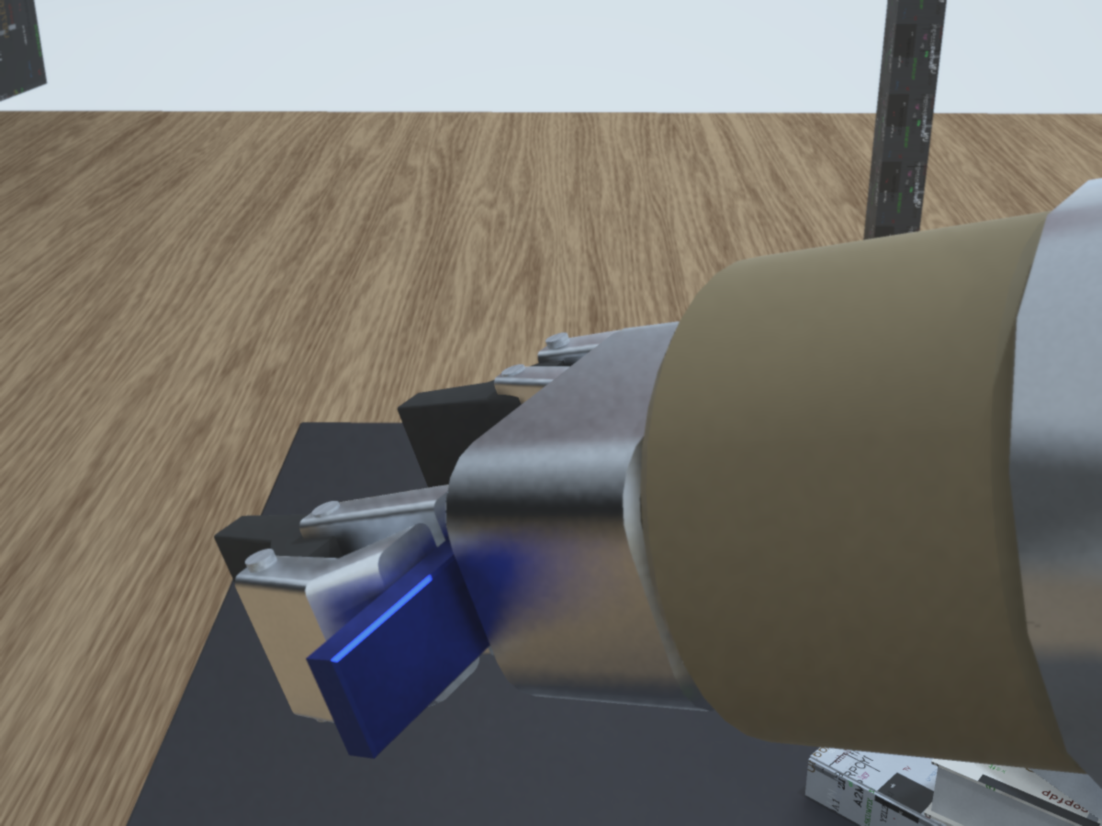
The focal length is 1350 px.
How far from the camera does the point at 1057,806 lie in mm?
396

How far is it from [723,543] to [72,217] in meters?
3.539

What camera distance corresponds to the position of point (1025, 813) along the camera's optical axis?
0.402 meters

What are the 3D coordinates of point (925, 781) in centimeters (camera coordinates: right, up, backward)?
(13.3, -13.2, -48.2)

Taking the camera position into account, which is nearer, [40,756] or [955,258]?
[955,258]

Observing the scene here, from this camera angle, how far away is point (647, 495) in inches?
6.66

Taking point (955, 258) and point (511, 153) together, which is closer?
point (955, 258)

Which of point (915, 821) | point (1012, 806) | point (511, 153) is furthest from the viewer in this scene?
point (511, 153)

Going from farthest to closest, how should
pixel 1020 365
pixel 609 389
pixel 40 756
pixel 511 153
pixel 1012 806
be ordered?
pixel 511 153 → pixel 40 756 → pixel 1012 806 → pixel 609 389 → pixel 1020 365

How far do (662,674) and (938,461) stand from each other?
53 millimetres

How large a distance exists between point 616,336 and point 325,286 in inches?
109.81

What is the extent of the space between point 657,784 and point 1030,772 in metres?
0.147

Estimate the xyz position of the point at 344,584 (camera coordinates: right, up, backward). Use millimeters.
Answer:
(-29, -24, -192)

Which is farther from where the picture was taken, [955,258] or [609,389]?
[609,389]

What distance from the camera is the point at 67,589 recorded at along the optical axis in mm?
1839

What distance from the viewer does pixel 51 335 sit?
269.3 centimetres

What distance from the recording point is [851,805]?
48.7 centimetres

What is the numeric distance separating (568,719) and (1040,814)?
0.652 feet

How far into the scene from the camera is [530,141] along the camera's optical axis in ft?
13.663

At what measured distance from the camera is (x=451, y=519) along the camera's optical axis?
7.55 inches

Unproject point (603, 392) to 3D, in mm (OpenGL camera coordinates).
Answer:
(8, 3, -199)

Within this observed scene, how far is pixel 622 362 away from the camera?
21.0 cm
